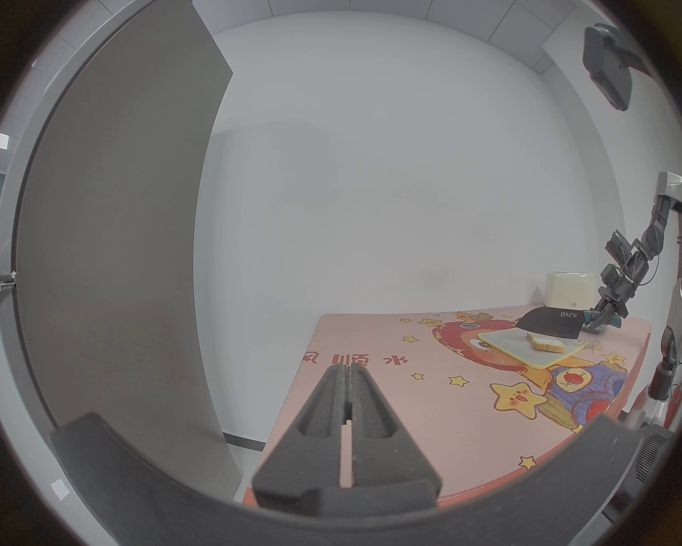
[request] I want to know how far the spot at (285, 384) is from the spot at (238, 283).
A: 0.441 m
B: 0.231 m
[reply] A
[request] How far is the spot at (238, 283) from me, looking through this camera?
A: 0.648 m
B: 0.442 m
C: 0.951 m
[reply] A
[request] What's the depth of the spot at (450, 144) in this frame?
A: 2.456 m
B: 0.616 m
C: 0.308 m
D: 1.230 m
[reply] B
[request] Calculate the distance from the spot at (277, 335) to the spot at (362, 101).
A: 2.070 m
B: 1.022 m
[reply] B
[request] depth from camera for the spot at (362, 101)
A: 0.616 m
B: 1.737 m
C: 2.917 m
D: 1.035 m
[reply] A
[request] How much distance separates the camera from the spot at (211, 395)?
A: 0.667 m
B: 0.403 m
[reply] A
